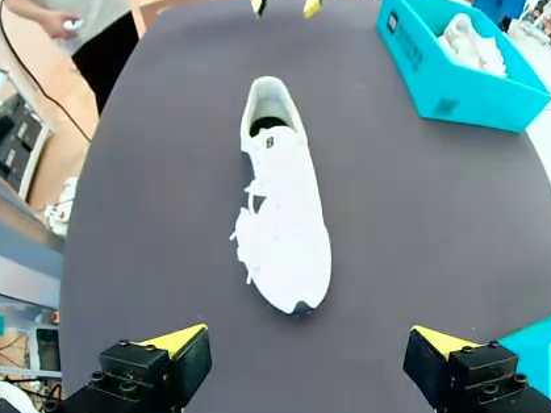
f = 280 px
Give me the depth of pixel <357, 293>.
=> Estimated at 32.8 centimeters.
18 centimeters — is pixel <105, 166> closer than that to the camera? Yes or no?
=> No
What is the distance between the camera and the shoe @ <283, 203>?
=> I'd say 29.8 centimeters.
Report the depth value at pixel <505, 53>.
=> Around 42.6 centimeters.
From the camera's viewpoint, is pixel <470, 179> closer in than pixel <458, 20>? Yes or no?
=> Yes
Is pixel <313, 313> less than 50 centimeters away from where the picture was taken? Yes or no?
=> Yes
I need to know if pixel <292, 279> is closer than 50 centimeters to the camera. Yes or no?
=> Yes
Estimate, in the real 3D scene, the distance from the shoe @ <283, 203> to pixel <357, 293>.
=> I'd say 15.1 centimeters.
